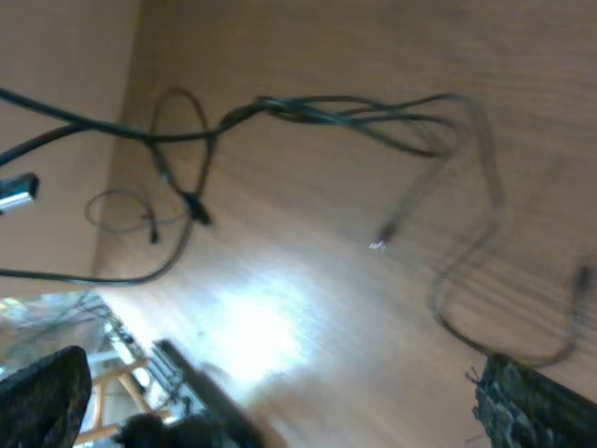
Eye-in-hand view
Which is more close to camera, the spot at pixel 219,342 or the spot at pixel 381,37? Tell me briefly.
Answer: the spot at pixel 381,37
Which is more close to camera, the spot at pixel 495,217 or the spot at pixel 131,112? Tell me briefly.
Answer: the spot at pixel 495,217
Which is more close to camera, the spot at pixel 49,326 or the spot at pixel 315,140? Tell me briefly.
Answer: the spot at pixel 315,140
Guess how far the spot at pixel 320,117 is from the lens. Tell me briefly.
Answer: Somewhere near 49.0 cm.
